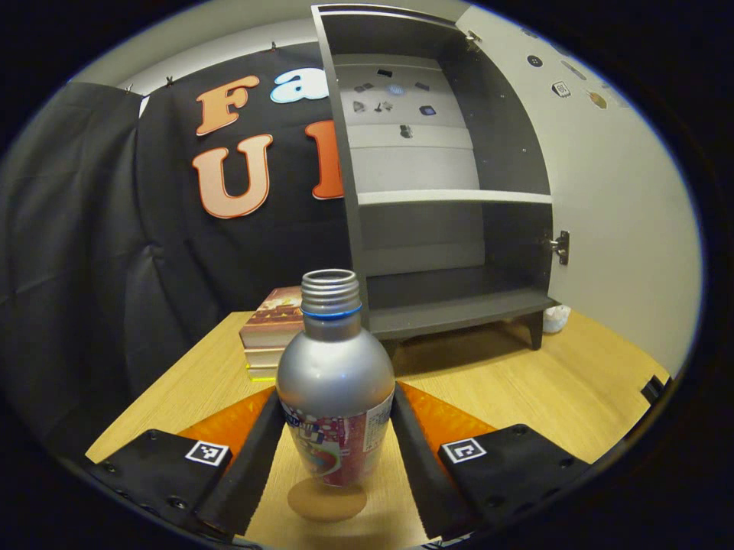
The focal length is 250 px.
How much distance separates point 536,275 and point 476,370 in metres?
0.228

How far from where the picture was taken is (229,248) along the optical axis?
2.492 feet

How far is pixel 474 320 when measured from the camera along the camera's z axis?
0.989 ft

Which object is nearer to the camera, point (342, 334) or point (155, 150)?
point (342, 334)

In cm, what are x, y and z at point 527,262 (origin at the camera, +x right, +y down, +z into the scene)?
(32.2, -2.9, 40.9)

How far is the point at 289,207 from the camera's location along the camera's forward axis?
717 mm

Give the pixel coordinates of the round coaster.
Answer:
(326, 500)

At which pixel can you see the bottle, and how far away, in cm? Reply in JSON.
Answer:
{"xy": [336, 382], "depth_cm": 9.5}

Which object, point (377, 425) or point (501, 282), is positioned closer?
point (377, 425)

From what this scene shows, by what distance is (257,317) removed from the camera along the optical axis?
16.31 inches

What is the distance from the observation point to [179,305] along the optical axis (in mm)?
743

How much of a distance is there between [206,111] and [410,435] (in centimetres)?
112.9

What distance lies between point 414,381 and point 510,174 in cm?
51.2

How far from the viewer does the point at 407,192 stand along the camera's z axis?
27.6 centimetres

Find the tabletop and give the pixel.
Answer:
(534,389)

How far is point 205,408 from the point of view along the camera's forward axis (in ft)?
1.008

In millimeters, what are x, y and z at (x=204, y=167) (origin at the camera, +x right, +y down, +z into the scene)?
(-562, -446, 650)

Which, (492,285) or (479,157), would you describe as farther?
(479,157)

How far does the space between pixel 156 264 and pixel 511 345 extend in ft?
3.673

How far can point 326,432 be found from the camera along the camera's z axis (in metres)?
0.094
